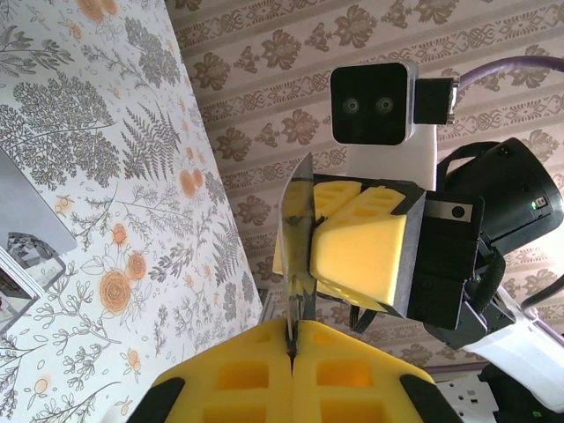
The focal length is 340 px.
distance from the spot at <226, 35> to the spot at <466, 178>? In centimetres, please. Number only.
53.9
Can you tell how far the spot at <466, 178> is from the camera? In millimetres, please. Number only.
231
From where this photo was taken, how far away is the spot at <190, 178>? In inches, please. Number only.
20.3
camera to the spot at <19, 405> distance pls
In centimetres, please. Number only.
21.8
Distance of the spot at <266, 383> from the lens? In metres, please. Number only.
0.068
